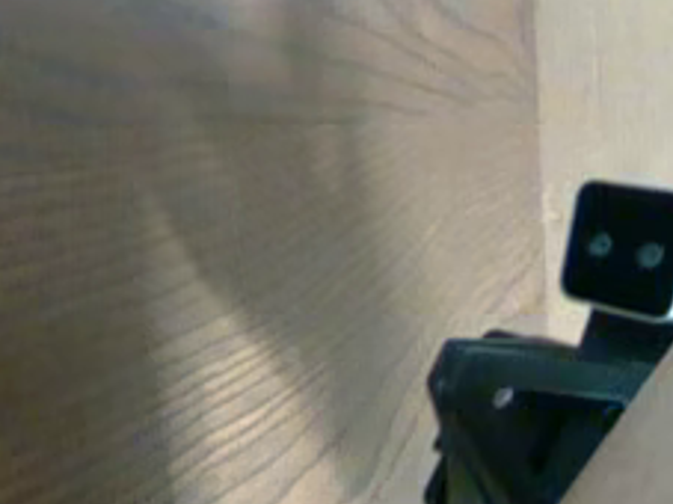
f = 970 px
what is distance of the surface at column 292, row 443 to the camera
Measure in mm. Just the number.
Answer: 397
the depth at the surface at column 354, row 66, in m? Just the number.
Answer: 0.48
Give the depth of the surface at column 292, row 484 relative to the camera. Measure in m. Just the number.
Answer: 0.40
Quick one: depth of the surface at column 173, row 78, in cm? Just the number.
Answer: 32
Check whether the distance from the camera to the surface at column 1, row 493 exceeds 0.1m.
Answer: yes
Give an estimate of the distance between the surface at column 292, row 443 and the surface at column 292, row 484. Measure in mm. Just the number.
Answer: 17
